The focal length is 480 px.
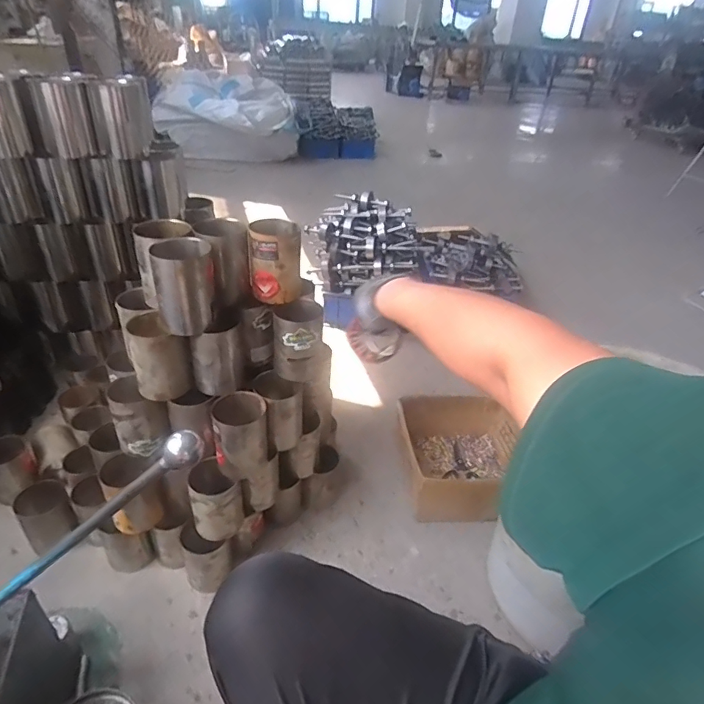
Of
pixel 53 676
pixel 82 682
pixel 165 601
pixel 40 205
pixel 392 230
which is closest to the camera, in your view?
pixel 53 676

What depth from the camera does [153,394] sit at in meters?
0.811

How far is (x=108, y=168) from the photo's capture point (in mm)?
1188

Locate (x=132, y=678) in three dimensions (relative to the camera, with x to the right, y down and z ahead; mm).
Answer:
(-369, 547, 803)

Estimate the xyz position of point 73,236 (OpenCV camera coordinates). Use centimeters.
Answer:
(-71.5, -29.7, 122.7)

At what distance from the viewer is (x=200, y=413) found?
2.771ft

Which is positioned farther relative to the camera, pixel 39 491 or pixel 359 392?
pixel 359 392

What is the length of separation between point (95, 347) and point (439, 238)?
132.9cm

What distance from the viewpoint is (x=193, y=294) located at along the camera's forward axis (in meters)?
0.747

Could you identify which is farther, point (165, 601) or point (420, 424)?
point (420, 424)

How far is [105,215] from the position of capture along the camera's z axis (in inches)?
48.46

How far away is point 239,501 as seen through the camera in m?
0.891

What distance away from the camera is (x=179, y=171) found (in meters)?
1.250

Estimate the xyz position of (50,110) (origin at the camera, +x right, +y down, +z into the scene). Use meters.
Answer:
(-0.696, -0.559, 1.106)

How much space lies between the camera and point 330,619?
454 mm

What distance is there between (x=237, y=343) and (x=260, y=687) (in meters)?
0.541

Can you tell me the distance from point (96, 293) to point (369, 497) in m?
0.928

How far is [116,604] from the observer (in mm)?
896

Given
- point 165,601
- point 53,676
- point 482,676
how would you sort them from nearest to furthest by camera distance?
point 482,676
point 53,676
point 165,601

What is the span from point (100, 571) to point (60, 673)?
0.237 meters

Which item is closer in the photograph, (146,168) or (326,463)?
(326,463)

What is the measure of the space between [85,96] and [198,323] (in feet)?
2.418

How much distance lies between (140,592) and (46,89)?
1.105m
